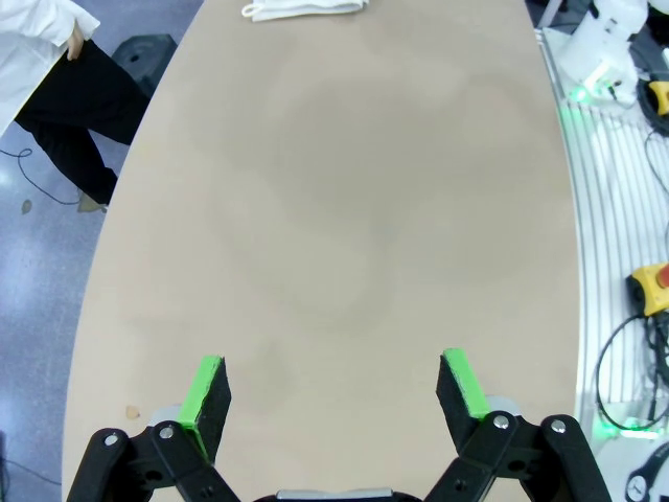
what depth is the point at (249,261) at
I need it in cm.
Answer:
40.8 centimetres
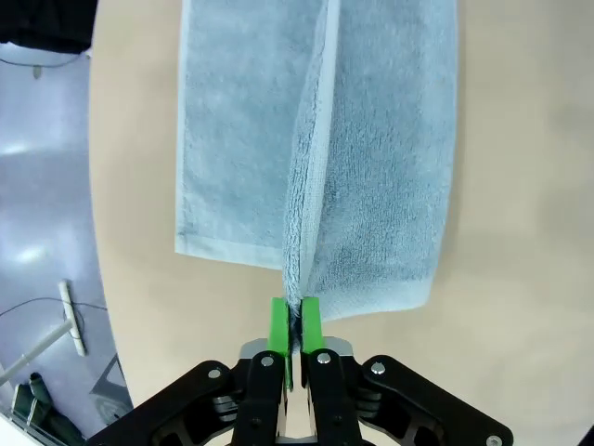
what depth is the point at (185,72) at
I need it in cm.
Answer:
22.4 centimetres
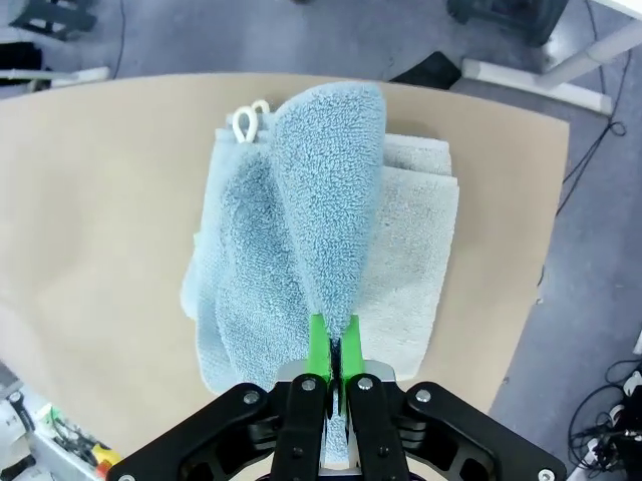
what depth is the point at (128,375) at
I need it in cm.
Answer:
42.4 centimetres
